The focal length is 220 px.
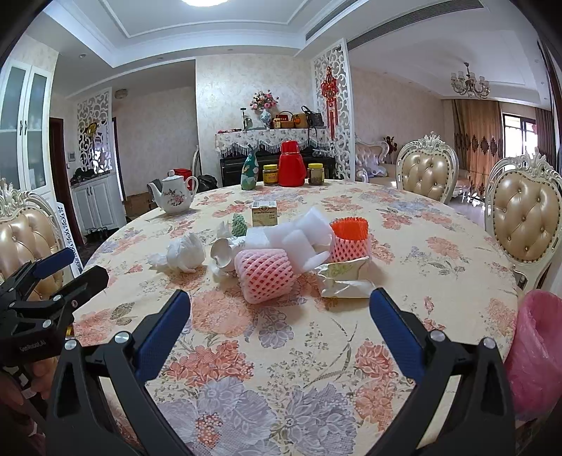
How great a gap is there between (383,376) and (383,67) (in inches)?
178.95

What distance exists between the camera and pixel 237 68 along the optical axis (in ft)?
8.129

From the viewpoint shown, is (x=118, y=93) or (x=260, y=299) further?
(x=118, y=93)

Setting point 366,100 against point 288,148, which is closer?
point 288,148

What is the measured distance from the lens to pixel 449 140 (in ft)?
13.174

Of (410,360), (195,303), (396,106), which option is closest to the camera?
(410,360)

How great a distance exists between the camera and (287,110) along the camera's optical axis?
2895 millimetres

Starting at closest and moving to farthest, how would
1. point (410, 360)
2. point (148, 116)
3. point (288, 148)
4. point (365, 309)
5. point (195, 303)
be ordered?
1. point (410, 360)
2. point (365, 309)
3. point (195, 303)
4. point (288, 148)
5. point (148, 116)

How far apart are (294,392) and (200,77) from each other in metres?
3.439

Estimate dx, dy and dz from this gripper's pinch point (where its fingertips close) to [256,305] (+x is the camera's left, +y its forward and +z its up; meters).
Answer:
(0.037, 0.174, -0.074)

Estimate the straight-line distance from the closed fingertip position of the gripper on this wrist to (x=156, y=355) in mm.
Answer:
82

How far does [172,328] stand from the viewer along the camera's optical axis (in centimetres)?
8.7

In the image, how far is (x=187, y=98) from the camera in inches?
126.46

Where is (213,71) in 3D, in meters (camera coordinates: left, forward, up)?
(0.982, 2.393, 2.312)

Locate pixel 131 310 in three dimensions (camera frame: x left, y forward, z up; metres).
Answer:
(0.245, 0.276, -0.131)

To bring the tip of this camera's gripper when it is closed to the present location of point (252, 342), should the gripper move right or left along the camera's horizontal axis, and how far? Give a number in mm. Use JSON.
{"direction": "left", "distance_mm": 35}

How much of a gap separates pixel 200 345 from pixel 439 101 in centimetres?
644.5

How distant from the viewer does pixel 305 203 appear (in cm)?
80.4

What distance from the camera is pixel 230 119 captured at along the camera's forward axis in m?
2.719

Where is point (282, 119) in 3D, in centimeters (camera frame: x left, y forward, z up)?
(-2.4, 278.6, 157.6)

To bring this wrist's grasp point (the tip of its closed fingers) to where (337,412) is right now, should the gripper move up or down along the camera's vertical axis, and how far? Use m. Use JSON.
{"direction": "down", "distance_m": 0.133}

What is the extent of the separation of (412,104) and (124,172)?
20.265 feet

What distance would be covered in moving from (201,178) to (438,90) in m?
5.409

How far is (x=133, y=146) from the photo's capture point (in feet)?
10.547

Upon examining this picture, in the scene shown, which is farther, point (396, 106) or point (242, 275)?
point (396, 106)

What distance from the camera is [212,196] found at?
1.013 meters

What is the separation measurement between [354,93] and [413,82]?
1.777 meters
